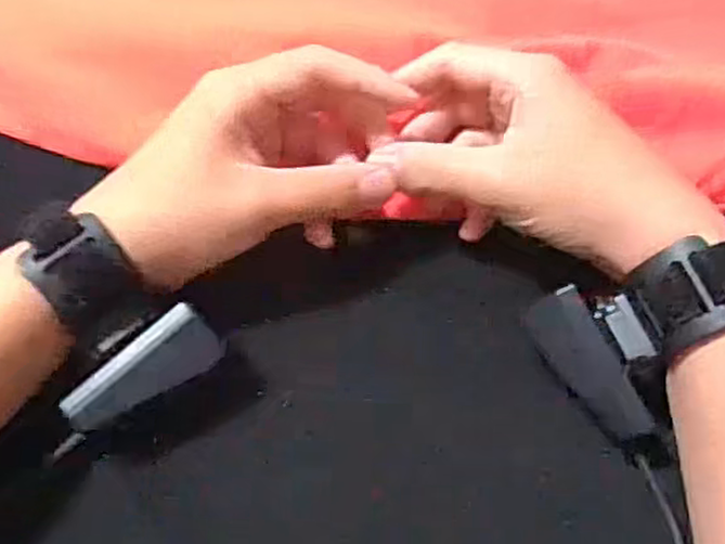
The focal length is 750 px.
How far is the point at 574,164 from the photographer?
11.97 inches

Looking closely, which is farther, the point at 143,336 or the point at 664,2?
the point at 664,2

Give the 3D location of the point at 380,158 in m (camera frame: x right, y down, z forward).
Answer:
(0.007, -0.047, 0.327)

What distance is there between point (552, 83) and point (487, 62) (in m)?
0.029

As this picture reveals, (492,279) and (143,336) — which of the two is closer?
(143,336)

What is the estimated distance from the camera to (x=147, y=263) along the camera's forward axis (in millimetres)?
305

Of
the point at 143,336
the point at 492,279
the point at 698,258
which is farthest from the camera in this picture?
the point at 492,279

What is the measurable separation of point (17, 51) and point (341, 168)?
20.8 cm

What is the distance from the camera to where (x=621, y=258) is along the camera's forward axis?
292 mm

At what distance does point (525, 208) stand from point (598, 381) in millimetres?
79

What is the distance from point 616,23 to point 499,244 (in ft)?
0.410

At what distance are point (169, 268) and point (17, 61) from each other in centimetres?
17.7

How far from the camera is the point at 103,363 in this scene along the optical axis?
0.307 m

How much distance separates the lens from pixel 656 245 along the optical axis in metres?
0.285

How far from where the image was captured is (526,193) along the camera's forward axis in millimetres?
309

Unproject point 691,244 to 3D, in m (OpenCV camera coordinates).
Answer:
(0.120, -0.009, 0.280)

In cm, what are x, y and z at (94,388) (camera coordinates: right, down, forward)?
(-11.2, 4.9, 30.6)

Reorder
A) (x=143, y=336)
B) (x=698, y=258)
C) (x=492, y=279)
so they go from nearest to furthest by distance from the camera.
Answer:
(x=698, y=258) → (x=143, y=336) → (x=492, y=279)

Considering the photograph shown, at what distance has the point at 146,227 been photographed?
300 millimetres

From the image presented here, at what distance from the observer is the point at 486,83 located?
0.326 meters

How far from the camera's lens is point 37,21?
411 millimetres

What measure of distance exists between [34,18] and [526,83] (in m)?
0.268
